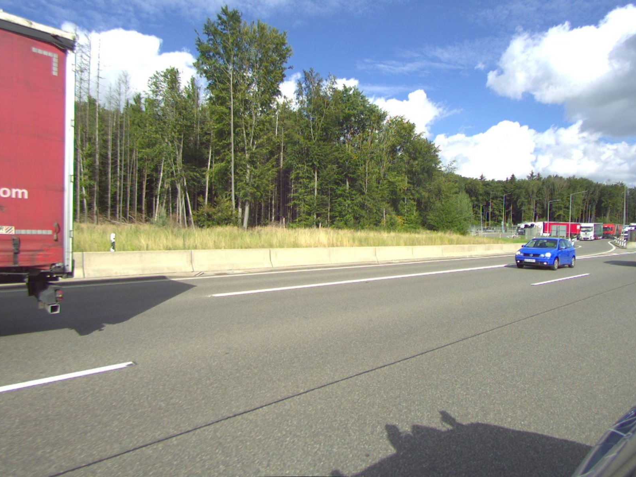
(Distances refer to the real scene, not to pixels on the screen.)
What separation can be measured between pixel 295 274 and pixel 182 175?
44.9 meters

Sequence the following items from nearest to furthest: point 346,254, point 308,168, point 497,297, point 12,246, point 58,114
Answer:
point 12,246
point 58,114
point 497,297
point 346,254
point 308,168

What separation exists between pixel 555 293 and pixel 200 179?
177 ft

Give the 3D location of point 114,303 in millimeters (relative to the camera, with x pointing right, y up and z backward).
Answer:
(-4207, -1298, -8021)

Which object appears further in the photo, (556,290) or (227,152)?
(227,152)

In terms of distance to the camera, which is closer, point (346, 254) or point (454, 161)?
point (346, 254)

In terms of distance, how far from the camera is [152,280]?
472 inches

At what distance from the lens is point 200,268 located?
14243 mm

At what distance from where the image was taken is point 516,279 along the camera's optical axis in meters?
13.3

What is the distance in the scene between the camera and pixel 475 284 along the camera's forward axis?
1211cm

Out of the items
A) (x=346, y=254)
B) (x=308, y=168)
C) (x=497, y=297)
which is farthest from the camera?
(x=308, y=168)

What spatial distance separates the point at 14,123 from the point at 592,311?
9939 millimetres

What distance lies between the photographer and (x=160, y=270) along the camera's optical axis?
523 inches

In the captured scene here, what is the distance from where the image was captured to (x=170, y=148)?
50818 millimetres

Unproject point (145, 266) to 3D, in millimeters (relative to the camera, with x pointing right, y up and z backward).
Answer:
(-5787, -917, -13037)

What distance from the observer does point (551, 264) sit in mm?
18193

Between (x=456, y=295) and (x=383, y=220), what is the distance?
5871 cm

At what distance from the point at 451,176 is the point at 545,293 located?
224 feet

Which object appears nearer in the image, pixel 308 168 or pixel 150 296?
pixel 150 296

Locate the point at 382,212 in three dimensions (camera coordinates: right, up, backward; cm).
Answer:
(1016, 393, -6303)

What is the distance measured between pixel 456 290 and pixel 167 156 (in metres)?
48.2

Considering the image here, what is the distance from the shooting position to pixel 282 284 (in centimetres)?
1143

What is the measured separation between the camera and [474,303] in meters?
8.69
